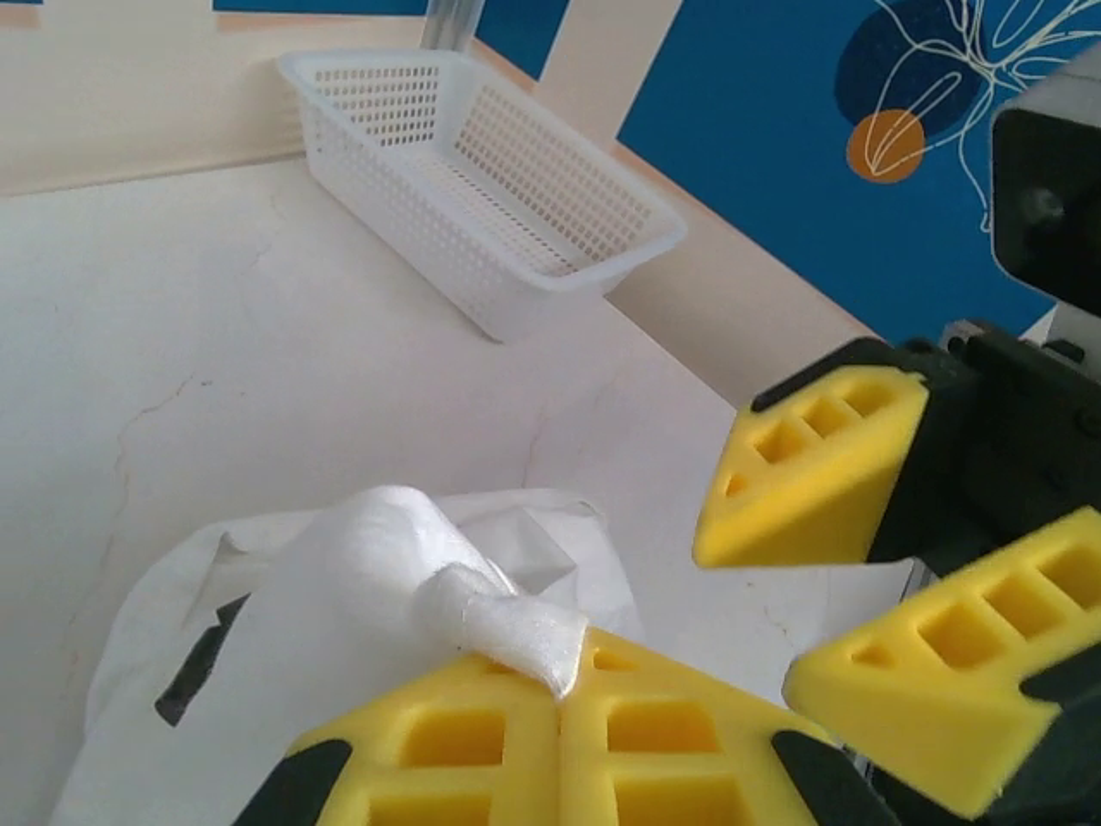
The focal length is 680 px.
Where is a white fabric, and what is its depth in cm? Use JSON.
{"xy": [369, 597], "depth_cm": 10.9}
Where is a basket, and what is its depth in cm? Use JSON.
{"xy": [491, 197], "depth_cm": 76.8}
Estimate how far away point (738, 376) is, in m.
0.731
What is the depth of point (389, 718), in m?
0.068
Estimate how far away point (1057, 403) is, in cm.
14.5
